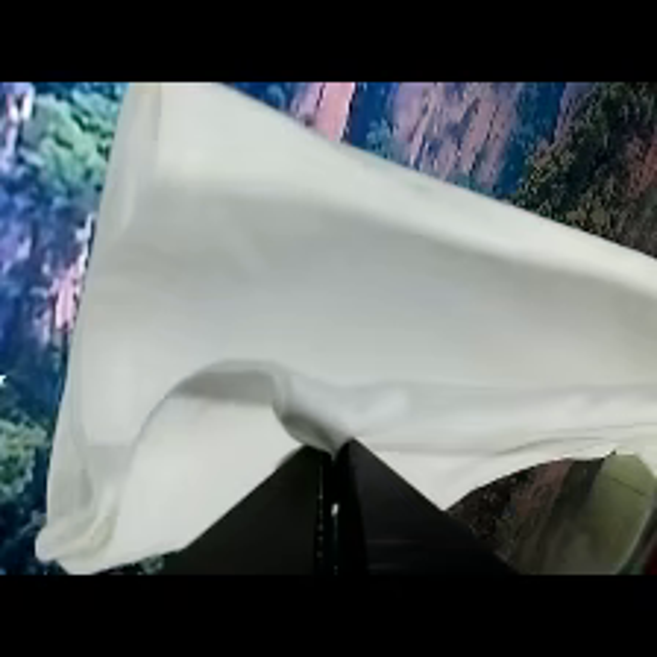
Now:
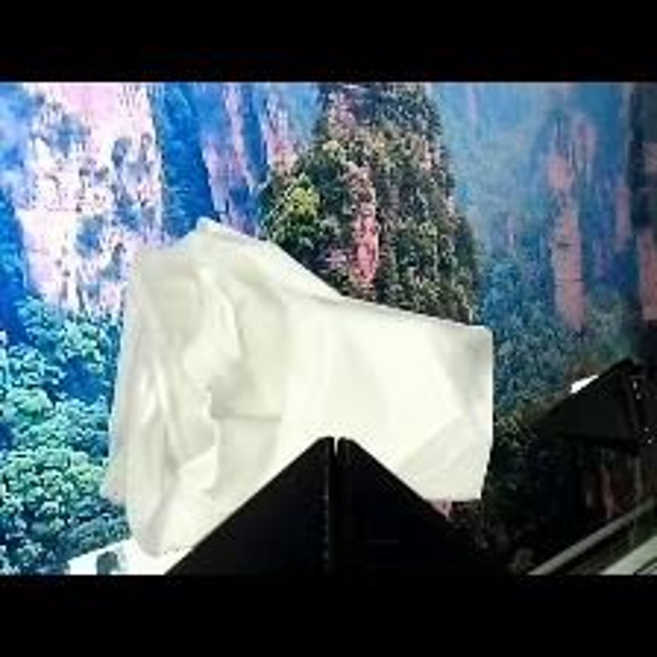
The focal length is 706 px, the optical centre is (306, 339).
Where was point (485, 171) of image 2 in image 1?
out of view
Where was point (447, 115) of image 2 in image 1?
out of view
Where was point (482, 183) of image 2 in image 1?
out of view
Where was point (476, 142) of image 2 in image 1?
out of view
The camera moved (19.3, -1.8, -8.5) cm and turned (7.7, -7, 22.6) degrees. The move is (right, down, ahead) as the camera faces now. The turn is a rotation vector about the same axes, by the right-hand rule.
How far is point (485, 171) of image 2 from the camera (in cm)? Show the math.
In image 1: out of view, so can't triangulate
Estimated depth ~ 73.6 cm
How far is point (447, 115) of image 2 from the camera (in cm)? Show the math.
In image 1: out of view, so can't triangulate
Estimated depth ~ 69.9 cm
